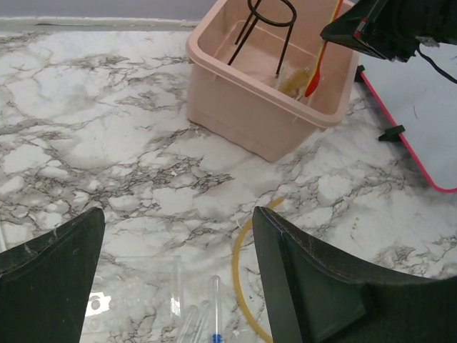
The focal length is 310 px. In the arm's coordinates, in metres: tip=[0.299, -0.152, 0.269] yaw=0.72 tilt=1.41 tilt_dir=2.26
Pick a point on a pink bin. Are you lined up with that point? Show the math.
Pink bin: pixel (237, 103)
Where the gripper would land if lowered straight down: (141, 299)
Offset right in the image ≈ 0.100 m
Offset up in the image ≈ 0.229 m
Image right, in the arm's axes = (cos(yaw), sin(yaw)) = (cos(0.72), sin(0.72)) = (0.752, 0.659)
Image up, in the arm's axes = (-sin(yaw), cos(yaw)) = (-0.659, 0.752)
Move = offset right · image right + offset up · image up = 0.100 · (0.752, 0.659) + 0.229 · (-0.659, 0.752) = (-0.076, 0.238) m
Target = tip + move = (0.299, -0.152) + (-0.076, 0.238) = (0.223, 0.086) m
Length of the move = √((-0.076)² + 0.238²) = 0.250 m
Lined up (within 0.02 m)? 0.250 ≥ 0.02, so no
